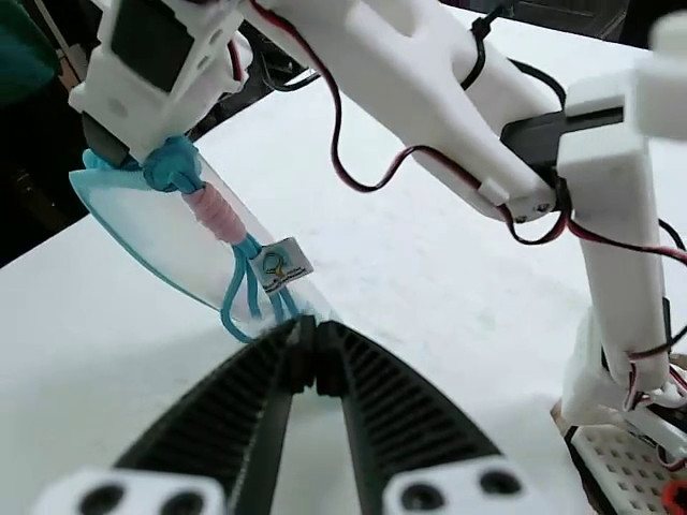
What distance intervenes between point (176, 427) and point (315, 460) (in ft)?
0.899

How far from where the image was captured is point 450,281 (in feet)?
1.390

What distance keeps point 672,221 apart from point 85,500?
0.518 metres

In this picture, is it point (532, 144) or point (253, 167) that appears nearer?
point (532, 144)

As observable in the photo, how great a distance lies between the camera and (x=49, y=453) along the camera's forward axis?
0.356 m

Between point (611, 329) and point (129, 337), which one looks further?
point (129, 337)

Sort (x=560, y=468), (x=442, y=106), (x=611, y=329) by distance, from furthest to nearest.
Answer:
(x=560, y=468) → (x=611, y=329) → (x=442, y=106)

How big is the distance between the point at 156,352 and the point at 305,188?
21.7 cm

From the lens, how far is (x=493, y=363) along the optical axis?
1.227 feet

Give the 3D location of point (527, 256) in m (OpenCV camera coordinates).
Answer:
(0.173, 0.005, 0.433)

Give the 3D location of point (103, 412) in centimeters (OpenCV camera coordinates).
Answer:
(-17.3, 12.2, 37.2)

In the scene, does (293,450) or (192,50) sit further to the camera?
(293,450)

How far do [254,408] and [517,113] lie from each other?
0.158 meters

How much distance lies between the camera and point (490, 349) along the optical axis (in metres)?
0.381

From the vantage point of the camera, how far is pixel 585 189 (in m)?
0.169

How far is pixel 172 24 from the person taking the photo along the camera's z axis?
175 millimetres

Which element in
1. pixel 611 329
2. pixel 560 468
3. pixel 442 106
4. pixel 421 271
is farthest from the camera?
pixel 421 271

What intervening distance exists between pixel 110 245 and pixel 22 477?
0.699ft

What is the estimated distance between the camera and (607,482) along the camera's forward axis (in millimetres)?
283

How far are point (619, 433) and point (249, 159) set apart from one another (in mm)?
418

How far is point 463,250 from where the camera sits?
0.445 m

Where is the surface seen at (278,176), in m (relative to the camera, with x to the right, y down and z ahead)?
(-0.057, -0.080, 0.521)

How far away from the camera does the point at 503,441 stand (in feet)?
1.114
